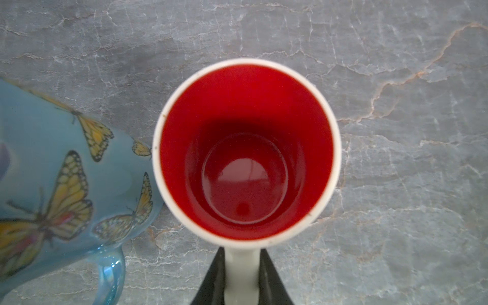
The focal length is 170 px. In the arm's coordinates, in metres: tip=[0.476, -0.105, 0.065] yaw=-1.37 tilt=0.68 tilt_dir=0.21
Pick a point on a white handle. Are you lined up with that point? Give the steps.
White handle: pixel (241, 269)
Going straight down, the gripper lands at: (242, 250)
Gap right in the picture ≈ -0.001 m
Gap up in the picture ≈ -0.003 m
Picture right, in the arm's axes = (cos(yaw), sin(yaw)) = (cos(-1.37), sin(-1.37)) = (0.199, -0.980)
Picture up, in the arm's axes = (-sin(yaw), cos(yaw)) = (0.980, 0.199)
Move = gap right · picture right + gap up · picture up = -0.001 · (0.199, -0.980) + (-0.003) · (0.980, 0.199) = (-0.003, 0.000) m
Target = tip + move = (0.476, -0.105) + (-0.003, 0.000) = (0.473, -0.105) m
Length of the move = √((-0.003)² + 0.000²) = 0.003 m
Lined up (within 0.02 m)? 0.003 < 0.02, so yes
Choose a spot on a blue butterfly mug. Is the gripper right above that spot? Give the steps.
Blue butterfly mug: pixel (65, 171)
Going straight down, the gripper lands at: (242, 250)
Gap right in the picture ≈ -0.072 m
Gap up in the picture ≈ 0.038 m
Picture right, in the arm's axes = (cos(yaw), sin(yaw)) = (cos(-1.37), sin(-1.37)) = (0.199, -0.980)
Picture up, in the arm's axes = (-sin(yaw), cos(yaw)) = (0.980, 0.199)
Move = gap right · picture right + gap up · picture up = -0.072 · (0.199, -0.980) + 0.038 · (0.980, 0.199) = (0.023, 0.078) m
Target = tip + move = (0.476, -0.105) + (0.023, 0.078) = (0.499, -0.027) m
Length of the move = √(0.023² + 0.078²) = 0.081 m
Lined up (within 0.02 m)? 0.081 ≥ 0.02, so no
